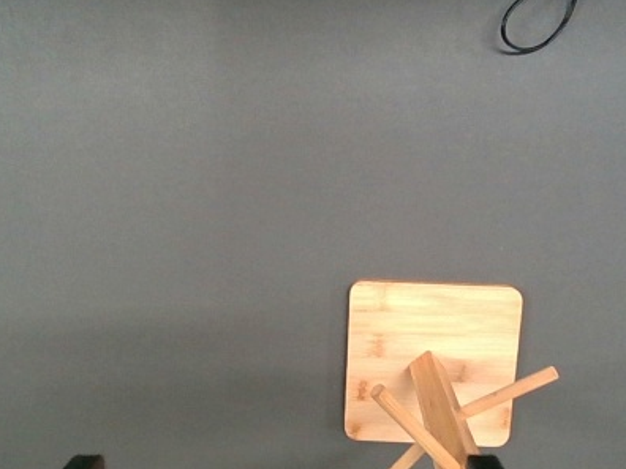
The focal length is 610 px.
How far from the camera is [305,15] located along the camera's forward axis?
55.1cm

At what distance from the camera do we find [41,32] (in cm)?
56.5

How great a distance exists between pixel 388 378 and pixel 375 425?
0.051 m

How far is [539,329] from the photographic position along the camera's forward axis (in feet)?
1.901

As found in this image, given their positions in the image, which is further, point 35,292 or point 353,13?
point 35,292

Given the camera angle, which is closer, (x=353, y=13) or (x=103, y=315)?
(x=353, y=13)

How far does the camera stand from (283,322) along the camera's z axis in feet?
1.941

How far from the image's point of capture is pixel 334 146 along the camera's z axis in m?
0.566

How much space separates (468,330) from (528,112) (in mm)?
206

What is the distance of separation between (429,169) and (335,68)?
0.124m

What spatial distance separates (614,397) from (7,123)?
0.638m

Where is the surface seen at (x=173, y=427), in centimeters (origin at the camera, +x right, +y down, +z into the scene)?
(-14.2, 19.6, 61.3)

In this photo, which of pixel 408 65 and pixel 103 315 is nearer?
pixel 408 65

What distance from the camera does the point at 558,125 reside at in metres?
0.553

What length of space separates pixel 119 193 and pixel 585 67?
0.440m

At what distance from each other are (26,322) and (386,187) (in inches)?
14.95

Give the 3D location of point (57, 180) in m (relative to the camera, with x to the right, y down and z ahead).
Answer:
(-0.243, -0.051, 0.584)

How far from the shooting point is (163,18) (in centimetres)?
55.8

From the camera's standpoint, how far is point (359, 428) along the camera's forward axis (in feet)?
1.945

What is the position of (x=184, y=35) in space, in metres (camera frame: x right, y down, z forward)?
(-0.116, -0.180, 0.559)

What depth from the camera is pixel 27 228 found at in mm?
592
